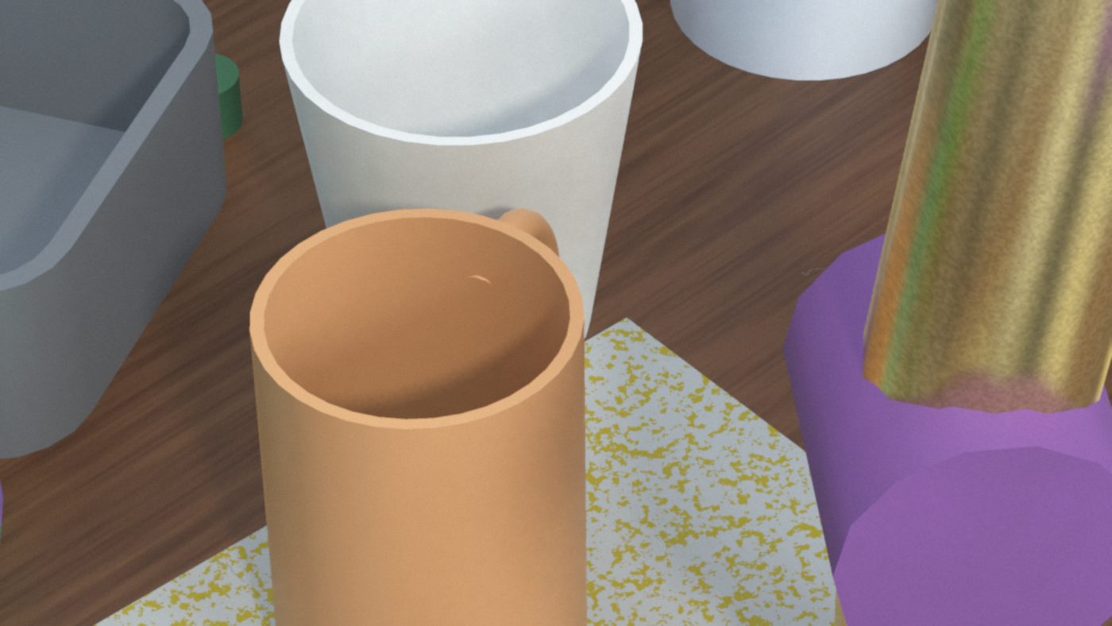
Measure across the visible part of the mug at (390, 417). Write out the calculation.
Real size ≈ 7.1 cm
Opposite edges: (257, 419), (584, 416)
Size in the image = √((584 - 257)² + (419 - 416)²) = 327 px
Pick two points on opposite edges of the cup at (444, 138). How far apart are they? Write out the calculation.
Real size ≈ 7.9 cm
Opposite edges: (296, 111), (617, 170)
Size in the image = √((617 - 296)² + (170 - 111)²) = 326 px
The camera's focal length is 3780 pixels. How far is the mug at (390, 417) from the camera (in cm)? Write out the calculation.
Depth = focal length × real size / size in the image = 3780 × 7.1 / 327 = 82.1 cm
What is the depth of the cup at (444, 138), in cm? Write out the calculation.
Depth = focal length × real size / size in the image = 3780 × 7.9 / 326 = 91.6 cm
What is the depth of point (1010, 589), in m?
0.730
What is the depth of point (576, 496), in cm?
83.4
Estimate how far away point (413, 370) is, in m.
0.870
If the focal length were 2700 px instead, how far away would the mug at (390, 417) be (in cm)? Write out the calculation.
Depth = focal length × real size / size in the image = 2700 × 7.1 / 327 = 58.6 cm
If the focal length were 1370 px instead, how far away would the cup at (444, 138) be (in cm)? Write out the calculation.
Depth = focal length × real size / size in the image = 1370 × 7.9 / 326 = 33.2 cm
